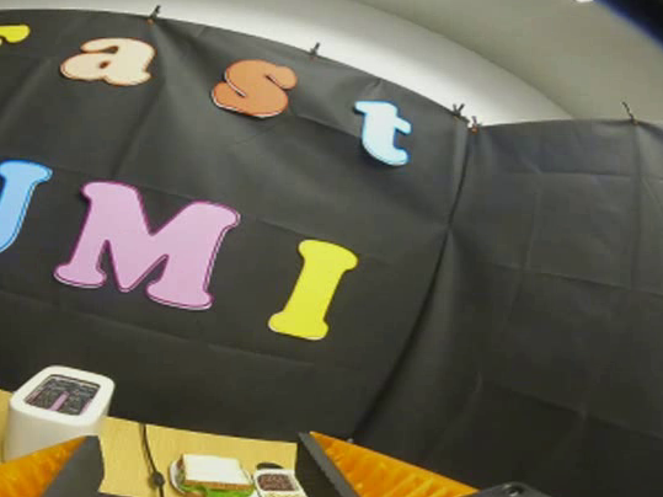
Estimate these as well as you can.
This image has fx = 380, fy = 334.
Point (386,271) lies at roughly 985 mm from the camera.
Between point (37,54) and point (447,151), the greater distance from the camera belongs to point (447,151).
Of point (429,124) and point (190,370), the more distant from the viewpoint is point (429,124).
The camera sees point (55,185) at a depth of 653 mm.
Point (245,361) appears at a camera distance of 815 mm.
